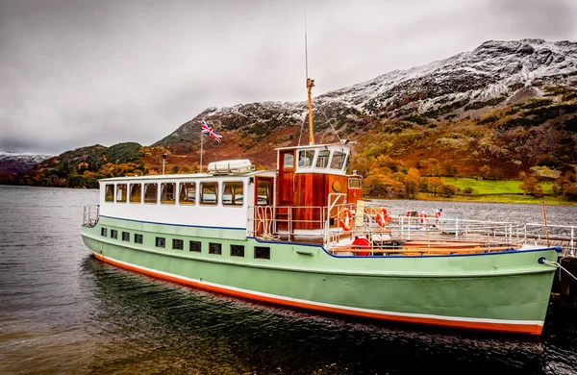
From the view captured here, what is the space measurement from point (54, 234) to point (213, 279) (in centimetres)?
2643

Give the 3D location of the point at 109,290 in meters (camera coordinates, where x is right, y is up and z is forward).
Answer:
(-7.78, -4.48, 14.85)

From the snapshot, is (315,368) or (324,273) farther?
(324,273)

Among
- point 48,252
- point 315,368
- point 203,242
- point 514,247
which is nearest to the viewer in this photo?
point 315,368

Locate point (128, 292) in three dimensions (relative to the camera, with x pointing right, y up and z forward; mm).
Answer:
(-6744, -4436, 14430)

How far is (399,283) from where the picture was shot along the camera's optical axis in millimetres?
10250

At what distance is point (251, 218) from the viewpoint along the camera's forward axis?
12.9 metres

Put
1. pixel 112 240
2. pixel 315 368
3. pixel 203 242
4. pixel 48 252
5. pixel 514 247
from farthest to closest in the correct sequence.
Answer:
pixel 48 252 → pixel 112 240 → pixel 203 242 → pixel 514 247 → pixel 315 368

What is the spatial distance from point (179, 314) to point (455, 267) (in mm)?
9224

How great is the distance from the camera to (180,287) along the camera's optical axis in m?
14.7

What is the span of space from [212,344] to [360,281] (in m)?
4.83

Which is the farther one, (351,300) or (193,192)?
(193,192)

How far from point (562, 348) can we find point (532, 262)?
11.1 ft

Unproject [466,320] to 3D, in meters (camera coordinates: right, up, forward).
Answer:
(5.24, -3.91, 10.06)

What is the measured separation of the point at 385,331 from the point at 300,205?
512 centimetres

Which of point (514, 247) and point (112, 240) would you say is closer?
point (514, 247)

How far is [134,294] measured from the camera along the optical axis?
14195 millimetres

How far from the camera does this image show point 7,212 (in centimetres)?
5012

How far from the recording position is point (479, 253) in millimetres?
9766

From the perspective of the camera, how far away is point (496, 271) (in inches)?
372

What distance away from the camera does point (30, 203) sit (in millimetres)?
69938

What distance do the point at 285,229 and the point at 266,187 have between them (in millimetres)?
1793

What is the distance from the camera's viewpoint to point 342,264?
10.8m
